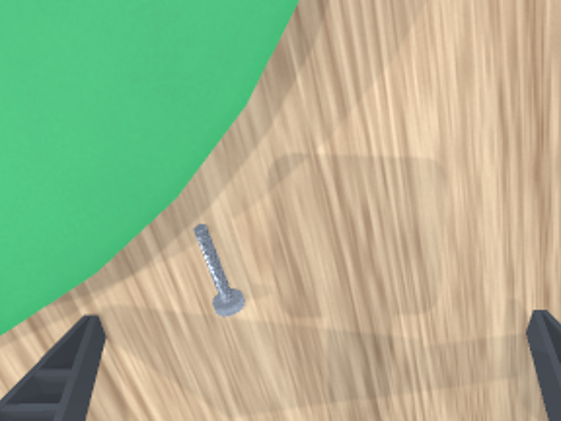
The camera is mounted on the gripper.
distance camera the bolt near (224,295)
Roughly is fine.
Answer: About 152 millimeters.
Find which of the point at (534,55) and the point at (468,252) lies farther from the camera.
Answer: The point at (468,252).
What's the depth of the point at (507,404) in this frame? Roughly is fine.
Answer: About 197 millimeters.
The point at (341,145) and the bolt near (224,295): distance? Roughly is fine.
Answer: About 43 millimeters.
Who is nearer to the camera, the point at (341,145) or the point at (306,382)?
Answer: The point at (341,145).
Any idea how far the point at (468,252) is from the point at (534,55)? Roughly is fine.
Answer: About 50 millimeters.
